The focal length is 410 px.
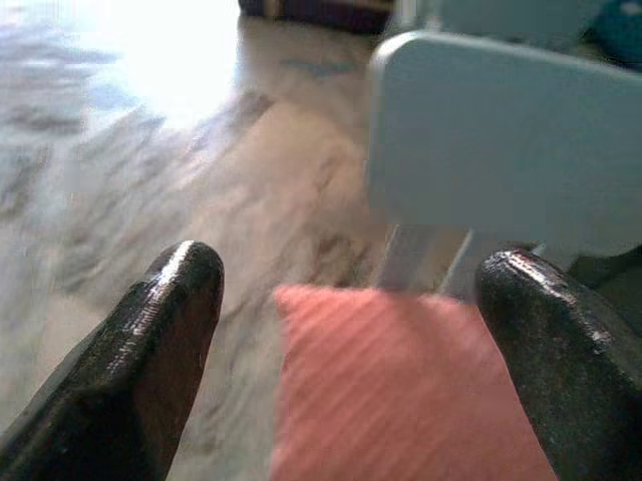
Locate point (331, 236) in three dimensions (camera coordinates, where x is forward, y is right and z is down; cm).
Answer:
(103.1, 1.9, 0.0)

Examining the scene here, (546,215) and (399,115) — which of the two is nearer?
(399,115)

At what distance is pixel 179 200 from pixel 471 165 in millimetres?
798

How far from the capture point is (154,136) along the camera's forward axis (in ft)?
3.769

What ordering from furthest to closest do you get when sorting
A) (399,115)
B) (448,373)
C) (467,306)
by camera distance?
(467,306)
(448,373)
(399,115)

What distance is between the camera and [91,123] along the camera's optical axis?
1132 millimetres

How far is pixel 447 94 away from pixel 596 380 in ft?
1.122

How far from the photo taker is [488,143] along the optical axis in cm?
39.2

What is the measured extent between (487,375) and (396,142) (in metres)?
0.270

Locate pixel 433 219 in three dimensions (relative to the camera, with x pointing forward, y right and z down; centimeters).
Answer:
(44.8, 12.2, -1.9)

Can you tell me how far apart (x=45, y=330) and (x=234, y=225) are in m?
0.441

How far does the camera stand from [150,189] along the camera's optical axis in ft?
3.345

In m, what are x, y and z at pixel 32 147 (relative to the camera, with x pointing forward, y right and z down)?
(1.034, -0.752, -0.229)

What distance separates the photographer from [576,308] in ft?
0.235

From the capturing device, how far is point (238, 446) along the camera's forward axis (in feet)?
2.304

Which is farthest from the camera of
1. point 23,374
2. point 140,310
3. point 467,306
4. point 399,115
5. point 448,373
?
point 23,374

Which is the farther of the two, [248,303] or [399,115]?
[248,303]

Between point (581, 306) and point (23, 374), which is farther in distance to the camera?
point (23, 374)

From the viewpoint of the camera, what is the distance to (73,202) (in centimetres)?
95.2

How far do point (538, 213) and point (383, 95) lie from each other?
0.744 feet

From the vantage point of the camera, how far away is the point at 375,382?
423 mm

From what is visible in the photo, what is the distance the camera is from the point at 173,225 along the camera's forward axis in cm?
96.4

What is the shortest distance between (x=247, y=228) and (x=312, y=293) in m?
0.529
